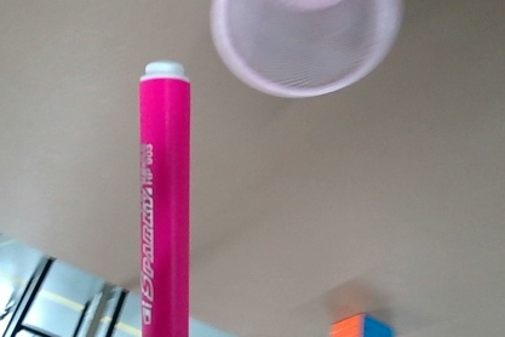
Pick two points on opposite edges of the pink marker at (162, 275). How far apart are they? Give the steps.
Actual size: about 1.4 cm
Endpoints: (141, 275), (188, 275)
Size in pixels = 188 - 141 = 47 px
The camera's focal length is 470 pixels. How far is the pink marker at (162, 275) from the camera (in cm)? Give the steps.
Depth = focal length * actual size / size in pixels = 470 * 1.4 / 47 = 14.0 cm
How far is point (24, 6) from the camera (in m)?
0.372
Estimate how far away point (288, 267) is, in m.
0.591
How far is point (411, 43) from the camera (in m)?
0.330
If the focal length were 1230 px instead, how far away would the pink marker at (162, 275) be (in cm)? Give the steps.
Depth = focal length * actual size / size in pixels = 1230 * 1.4 / 47 = 36.6 cm
